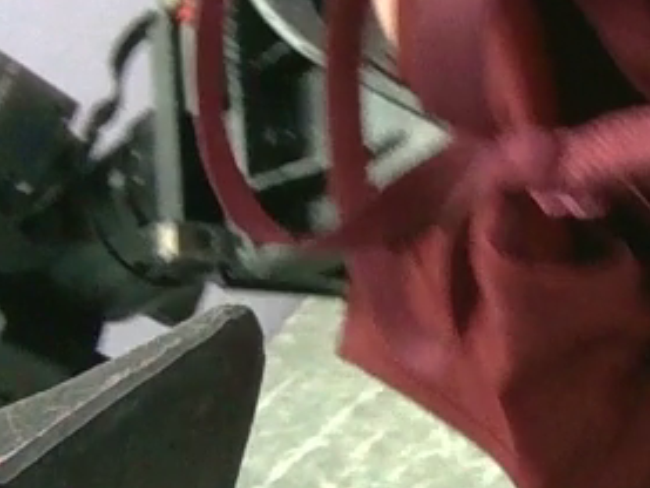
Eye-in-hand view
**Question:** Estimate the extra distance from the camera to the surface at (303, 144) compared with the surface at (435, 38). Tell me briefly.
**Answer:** 140 mm behind.

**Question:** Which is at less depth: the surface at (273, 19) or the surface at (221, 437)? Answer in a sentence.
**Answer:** Pretty sure it's the surface at (221, 437).

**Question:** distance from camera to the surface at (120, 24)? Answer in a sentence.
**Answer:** The depth is 789 mm.

